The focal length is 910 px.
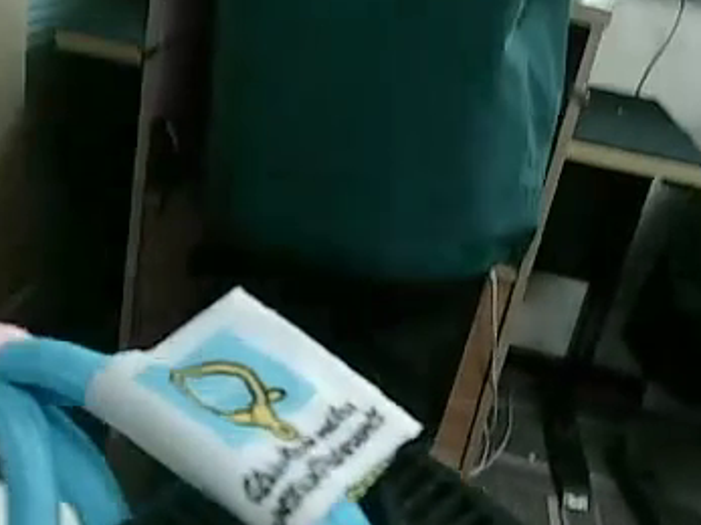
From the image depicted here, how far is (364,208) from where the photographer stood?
894mm

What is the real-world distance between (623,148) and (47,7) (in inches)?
37.74

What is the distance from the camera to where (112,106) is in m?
1.70

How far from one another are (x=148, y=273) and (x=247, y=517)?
1.15 m

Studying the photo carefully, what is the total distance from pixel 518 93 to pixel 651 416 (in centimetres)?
163.9

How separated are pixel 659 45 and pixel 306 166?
1.39 m

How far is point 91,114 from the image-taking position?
64.24 inches

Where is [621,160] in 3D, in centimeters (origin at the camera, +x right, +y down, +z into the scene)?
(46.6, -17.5, 156.5)

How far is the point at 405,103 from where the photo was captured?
84.3 cm

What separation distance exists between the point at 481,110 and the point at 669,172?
0.84 m

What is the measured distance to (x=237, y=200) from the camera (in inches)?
37.30

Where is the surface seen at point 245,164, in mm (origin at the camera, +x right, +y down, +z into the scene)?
(-105, -98, 926)

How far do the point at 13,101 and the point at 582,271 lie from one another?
1.18 meters

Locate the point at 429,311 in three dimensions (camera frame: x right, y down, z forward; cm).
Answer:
(8.3, 5.2, 95.0)

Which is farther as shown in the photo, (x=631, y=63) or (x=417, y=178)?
(x=631, y=63)

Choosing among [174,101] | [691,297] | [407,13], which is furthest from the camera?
[691,297]

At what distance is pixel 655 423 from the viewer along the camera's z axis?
2239 millimetres

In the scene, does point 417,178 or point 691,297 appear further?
point 691,297

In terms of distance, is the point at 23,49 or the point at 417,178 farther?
the point at 23,49

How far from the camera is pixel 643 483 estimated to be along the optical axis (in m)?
1.98

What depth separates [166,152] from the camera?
3.789ft

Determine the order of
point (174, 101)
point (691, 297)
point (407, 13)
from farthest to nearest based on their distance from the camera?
point (691, 297)
point (174, 101)
point (407, 13)

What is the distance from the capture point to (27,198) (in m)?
1.46
